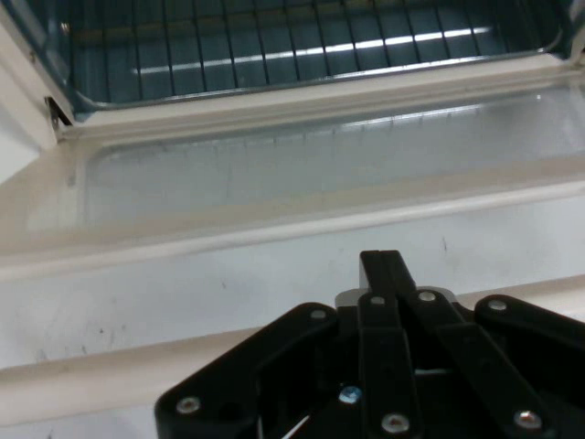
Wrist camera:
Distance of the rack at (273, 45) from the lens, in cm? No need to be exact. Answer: 44 cm
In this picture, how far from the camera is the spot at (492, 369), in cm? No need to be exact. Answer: 11 cm
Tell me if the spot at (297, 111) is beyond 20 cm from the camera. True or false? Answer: true
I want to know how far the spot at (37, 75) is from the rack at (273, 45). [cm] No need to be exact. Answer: 18 cm
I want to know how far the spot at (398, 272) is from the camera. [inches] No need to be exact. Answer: 7 in
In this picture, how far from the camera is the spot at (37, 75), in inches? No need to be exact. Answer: 14 in
